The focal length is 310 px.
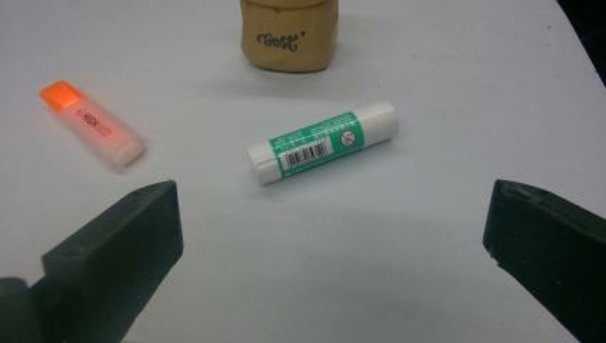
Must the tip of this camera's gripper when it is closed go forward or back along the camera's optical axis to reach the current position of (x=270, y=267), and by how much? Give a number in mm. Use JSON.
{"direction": "forward", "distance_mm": 55}

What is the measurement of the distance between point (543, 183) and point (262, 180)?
16.8cm

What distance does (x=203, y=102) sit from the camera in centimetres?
25.3

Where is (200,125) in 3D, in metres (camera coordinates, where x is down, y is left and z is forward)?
(-0.035, 0.078, 0.237)

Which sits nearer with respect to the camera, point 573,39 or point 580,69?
point 580,69

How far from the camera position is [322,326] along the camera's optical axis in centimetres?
14.8

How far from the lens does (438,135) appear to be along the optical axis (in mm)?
212

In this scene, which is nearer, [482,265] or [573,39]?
[482,265]

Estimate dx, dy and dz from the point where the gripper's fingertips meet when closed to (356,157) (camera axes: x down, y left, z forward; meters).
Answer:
(-0.015, -0.027, 0.093)

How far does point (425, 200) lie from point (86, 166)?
9.14 inches

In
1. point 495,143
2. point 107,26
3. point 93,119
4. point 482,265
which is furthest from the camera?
point 107,26

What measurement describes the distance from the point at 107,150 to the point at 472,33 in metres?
0.314

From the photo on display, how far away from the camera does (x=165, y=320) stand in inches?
6.12

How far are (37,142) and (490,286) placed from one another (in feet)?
1.058

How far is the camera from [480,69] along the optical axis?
0.817 feet

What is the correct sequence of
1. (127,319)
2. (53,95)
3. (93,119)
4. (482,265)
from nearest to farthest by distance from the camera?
(127,319), (482,265), (93,119), (53,95)

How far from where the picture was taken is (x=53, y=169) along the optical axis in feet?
0.730

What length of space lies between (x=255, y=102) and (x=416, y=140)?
12.6 centimetres

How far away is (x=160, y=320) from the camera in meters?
0.156

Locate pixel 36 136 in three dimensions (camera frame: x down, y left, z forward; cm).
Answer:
(-2.7, 21.1, 24.5)

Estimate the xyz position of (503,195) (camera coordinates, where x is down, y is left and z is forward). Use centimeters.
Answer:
(0.6, -5.1, 7.7)

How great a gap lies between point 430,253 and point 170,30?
0.325 meters

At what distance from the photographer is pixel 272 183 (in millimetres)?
199

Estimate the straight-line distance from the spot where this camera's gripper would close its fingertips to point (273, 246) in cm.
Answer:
7.6

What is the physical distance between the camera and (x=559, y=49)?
255 mm

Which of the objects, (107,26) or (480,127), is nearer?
(480,127)

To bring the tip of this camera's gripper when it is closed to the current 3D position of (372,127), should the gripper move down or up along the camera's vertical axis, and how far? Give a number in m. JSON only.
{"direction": "up", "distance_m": 0.033}
